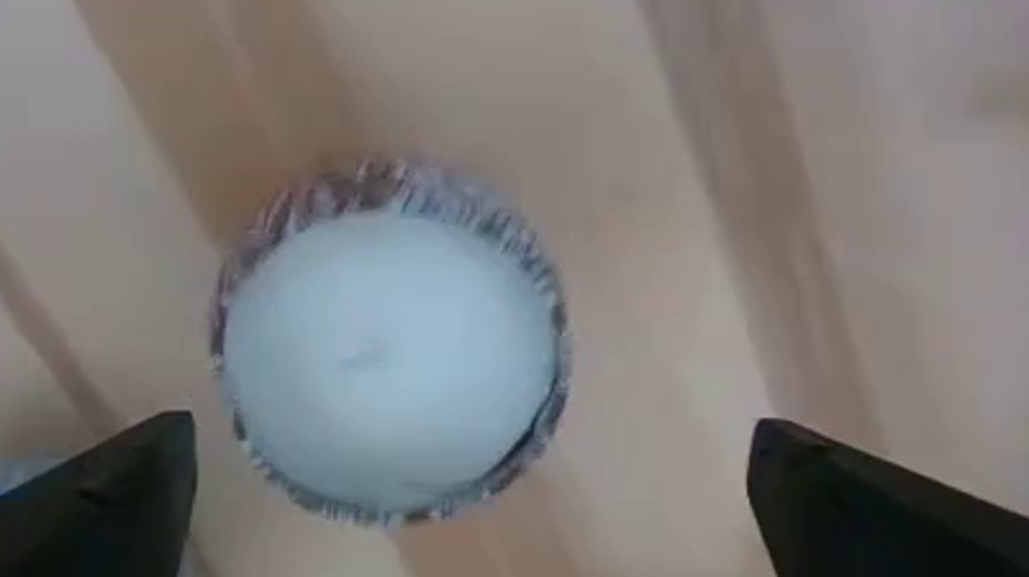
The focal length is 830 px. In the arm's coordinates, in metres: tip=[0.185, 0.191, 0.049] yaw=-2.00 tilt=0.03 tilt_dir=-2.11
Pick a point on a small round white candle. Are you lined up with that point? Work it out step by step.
Small round white candle: pixel (386, 373)
Where the gripper would land: (461, 371)
Error right in the picture ≈ -0.011 m
Error up in the picture ≈ 0.000 m
Picture right, in the arm's axes = (cos(yaw), sin(yaw)) = (cos(-2.00), sin(-2.00)) = (-0.416, -0.909)
Picture up, in the arm's axes = (-sin(yaw), cos(yaw)) = (0.909, -0.416)
Move = error right × picture right + error up × picture up = -0.011 × (-0.416, -0.909) + 0.000 × (0.909, -0.416) = (0.005, 0.010) m
Goal = tip + move = (0.185, 0.191) + (0.005, 0.010) = (0.190, 0.201) m
Length of the move = √(0.005² + 0.010²) = 0.011 m
Lined up (within 0.02 m)? 0.011 < 0.02, so yes
